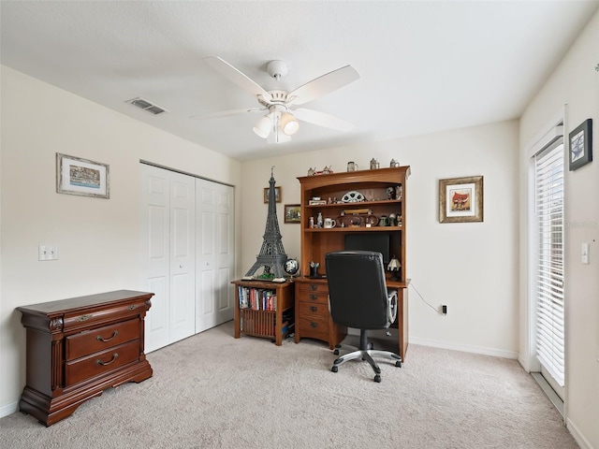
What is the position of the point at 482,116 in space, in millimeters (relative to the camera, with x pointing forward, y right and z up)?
(3025, 1831, 1082)

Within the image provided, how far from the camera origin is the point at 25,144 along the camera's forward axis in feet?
7.44

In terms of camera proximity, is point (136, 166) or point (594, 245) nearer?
point (594, 245)

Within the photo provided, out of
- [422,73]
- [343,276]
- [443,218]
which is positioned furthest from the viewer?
[443,218]

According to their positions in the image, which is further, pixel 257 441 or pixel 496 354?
pixel 496 354

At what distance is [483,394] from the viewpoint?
2393 mm

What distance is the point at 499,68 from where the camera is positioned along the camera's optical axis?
217cm

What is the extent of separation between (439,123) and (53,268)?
3.81 metres

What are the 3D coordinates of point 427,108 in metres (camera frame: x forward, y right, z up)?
(2.83, 1.20, 1.09)

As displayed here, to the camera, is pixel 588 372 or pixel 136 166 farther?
pixel 136 166

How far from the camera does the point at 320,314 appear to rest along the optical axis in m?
3.47

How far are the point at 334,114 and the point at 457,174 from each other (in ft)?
5.10

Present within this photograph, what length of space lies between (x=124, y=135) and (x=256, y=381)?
2.66 meters

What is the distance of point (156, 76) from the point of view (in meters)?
2.27

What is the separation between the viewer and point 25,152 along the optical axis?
2264 millimetres

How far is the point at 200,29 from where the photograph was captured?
1.76m

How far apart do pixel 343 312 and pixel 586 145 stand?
2.09 metres

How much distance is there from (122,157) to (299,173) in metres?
2.19

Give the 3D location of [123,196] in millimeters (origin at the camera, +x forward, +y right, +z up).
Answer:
(2990, -1745, 273)

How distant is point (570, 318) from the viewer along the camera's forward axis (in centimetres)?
191

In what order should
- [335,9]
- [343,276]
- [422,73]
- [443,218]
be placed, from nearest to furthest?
[335,9]
[422,73]
[343,276]
[443,218]

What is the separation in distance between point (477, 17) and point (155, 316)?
378 centimetres

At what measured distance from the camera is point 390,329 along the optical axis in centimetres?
367
